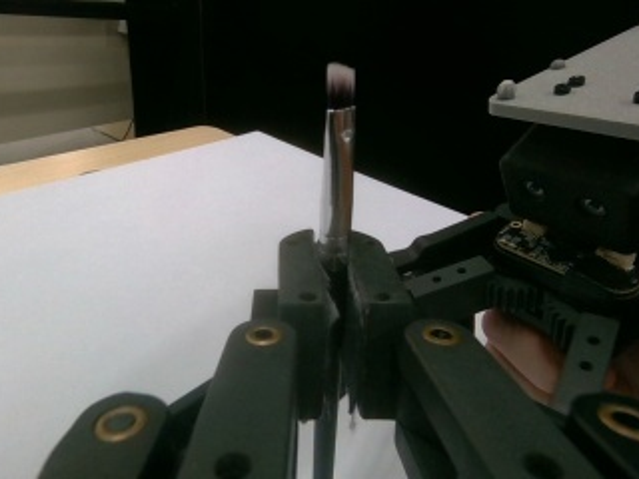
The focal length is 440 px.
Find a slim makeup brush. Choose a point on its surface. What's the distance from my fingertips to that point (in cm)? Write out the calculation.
Where the fingertips would meet: pixel (323, 268), depth ≈ 11.4 cm
Slim makeup brush: pixel (340, 128), depth ≈ 8.5 cm
Ahead = object depth - fingertip depth = 8.5 - 11.4 = -2.9 cm
Right of the fingertips ≈ 0.1 cm
Down from the fingertips ≈ -2.9 cm
Straight-line distance = sqrt(ahead^2 + right^2 + down^2) = sqrt((-2.9)^2 + 0.1^2 + (-2.9)^2) = 4.1 cm
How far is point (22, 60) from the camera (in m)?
1.375
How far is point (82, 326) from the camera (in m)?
0.271
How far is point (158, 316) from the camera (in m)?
0.290
